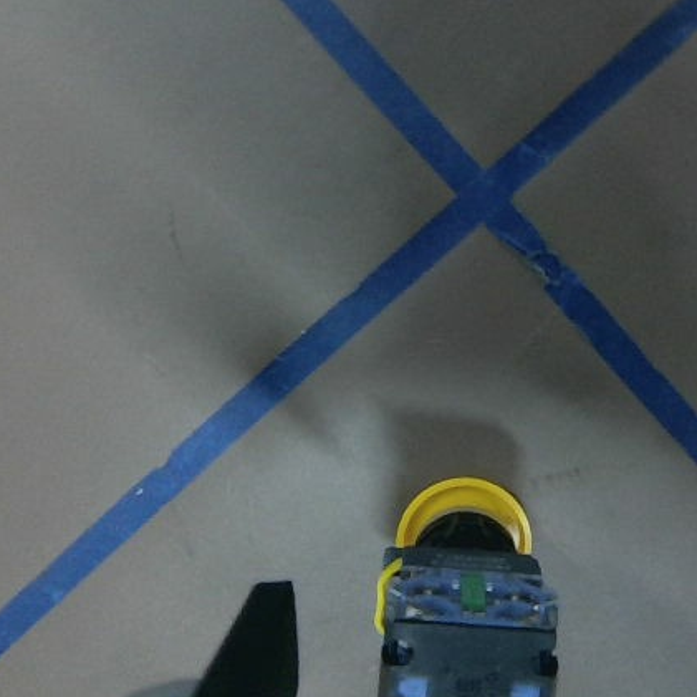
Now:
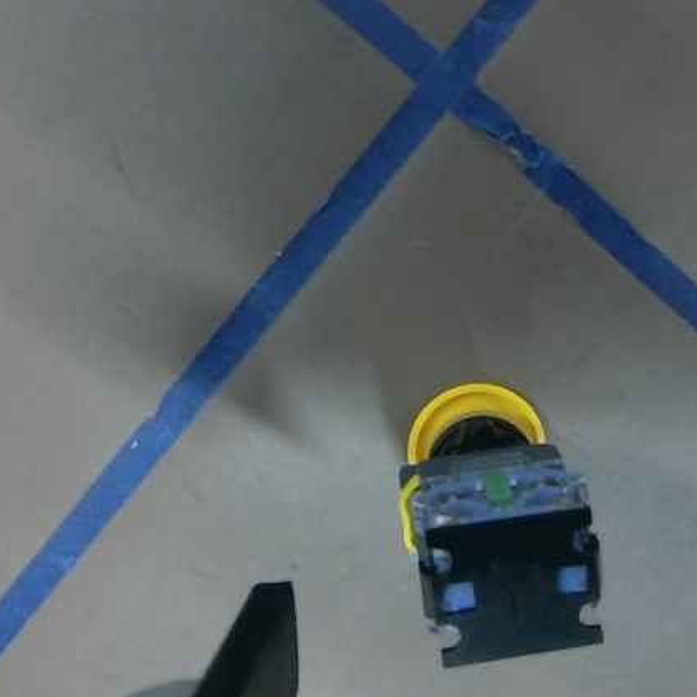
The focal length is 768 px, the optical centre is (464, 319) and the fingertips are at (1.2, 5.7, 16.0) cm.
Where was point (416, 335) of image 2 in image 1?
[422, 423]
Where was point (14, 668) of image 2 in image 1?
out of view
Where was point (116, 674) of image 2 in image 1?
out of view
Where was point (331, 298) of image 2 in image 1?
[346, 379]
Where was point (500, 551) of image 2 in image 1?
[461, 654]
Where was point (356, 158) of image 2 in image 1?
[391, 254]
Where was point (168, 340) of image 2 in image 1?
[187, 397]
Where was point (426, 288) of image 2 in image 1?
[437, 382]
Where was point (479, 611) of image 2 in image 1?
out of view
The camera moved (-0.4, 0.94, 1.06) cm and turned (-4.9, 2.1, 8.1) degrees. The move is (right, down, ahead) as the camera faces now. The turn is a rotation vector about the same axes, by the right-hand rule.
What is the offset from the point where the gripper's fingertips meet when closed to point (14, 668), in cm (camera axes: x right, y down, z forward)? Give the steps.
Match in image 1: out of view, so can't triangulate
Depth by eye ~ 22.0 cm
Right of the camera = (x - centre x) * depth / focal length = (14 - 464) * 22.0 / 768 = -12.9 cm
Down from the camera = (y - centre y) * depth / focal length = (668 - 319) * 22.0 / 768 = 10.0 cm
From the fingertips = (right, down, depth) - fingertips = (-12.9, 10.0, 22.0) - (1.2, 5.7, 16.0) = (-14.1, 4.3, 6.0) cm
If I closed now, would that point be between the fingertips? no
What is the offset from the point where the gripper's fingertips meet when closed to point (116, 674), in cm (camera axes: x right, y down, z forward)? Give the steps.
Match in image 1: out of view, so can't triangulate
Depth by eye ~ 22.3 cm
Right of the camera = (x - centre x) * depth / focal length = (116 - 464) * 22.3 / 768 = -10.1 cm
Down from the camera = (y - centre y) * depth / focal length = (674 - 319) * 22.3 / 768 = 10.3 cm
From the fingertips = (right, down, depth) - fingertips = (-10.1, 10.3, 22.3) - (1.2, 5.7, 16.0) = (-11.3, 4.6, 6.3) cm
If I closed now, would that point be between the fingertips? no
